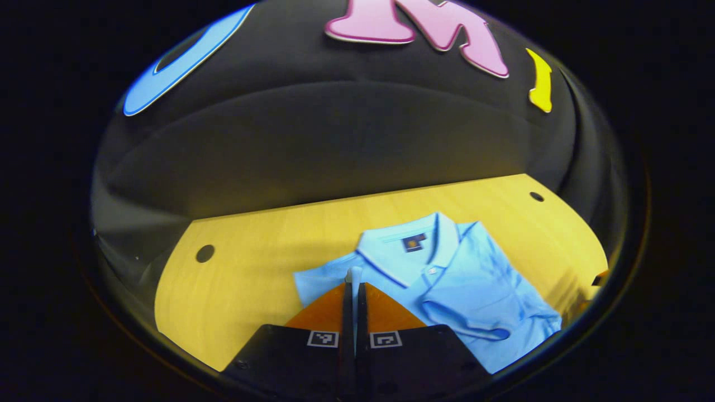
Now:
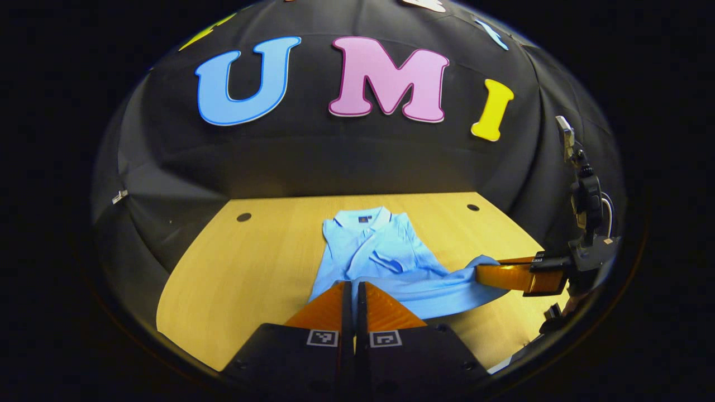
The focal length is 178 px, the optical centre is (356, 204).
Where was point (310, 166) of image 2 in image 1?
[295, 148]
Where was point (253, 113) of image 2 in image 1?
[186, 69]
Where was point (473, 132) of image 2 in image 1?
[531, 99]
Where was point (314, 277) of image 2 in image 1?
hidden
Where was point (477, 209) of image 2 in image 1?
[541, 198]
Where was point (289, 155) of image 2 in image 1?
[250, 130]
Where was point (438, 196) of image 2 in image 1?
[495, 185]
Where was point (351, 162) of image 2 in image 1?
[378, 132]
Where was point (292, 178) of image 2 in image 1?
[266, 175]
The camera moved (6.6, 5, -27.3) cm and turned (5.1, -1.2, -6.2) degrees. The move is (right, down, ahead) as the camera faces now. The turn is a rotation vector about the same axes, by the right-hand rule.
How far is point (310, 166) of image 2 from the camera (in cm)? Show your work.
Same point in image 1: (295, 148)
Lens distortion: too large to triangulate
Estimated depth: about 52.5 cm
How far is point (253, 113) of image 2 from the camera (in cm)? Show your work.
Same point in image 1: (186, 69)
Lens distortion: too large to triangulate
Estimated depth: about 36.4 cm
